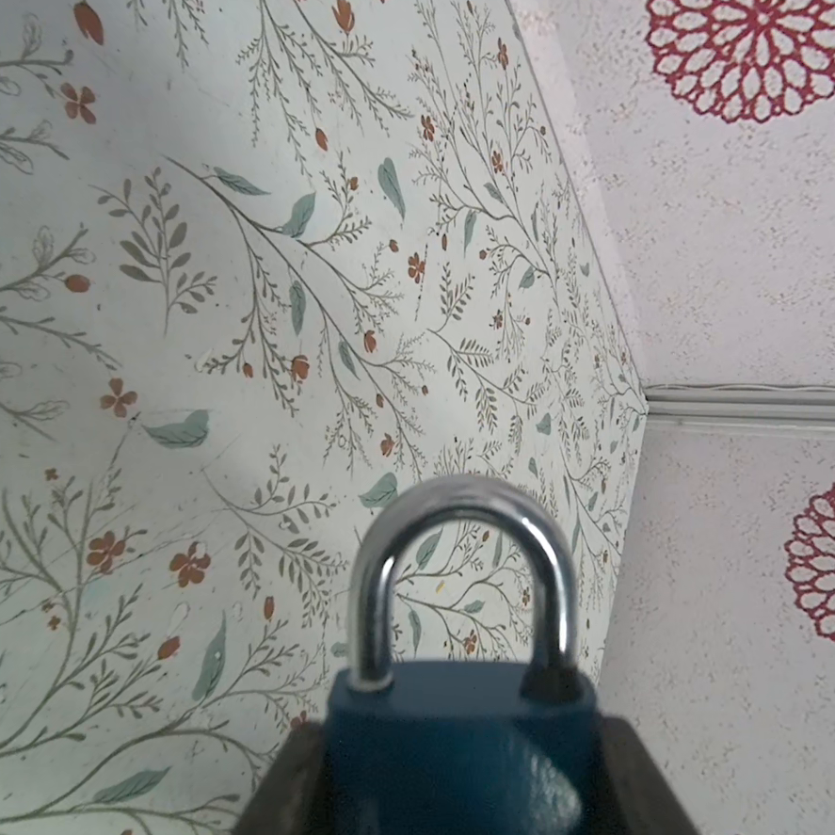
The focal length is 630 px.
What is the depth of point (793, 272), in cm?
65.2
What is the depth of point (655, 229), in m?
0.67
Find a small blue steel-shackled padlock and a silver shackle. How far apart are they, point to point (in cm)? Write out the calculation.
Small blue steel-shackled padlock: at (459, 745), depth ≈ 8.5 cm
Silver shackle: at (447, 498), depth ≈ 9.0 cm
Difference across the image ≈ 3.0 cm
Depth difference = 9.0 - 8.5 = 0.5 cm
Straight-line distance = √(difference across the image² + depth difference²) = √(3.0² + 0.5²) = 3.0 cm
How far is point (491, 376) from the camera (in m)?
0.46
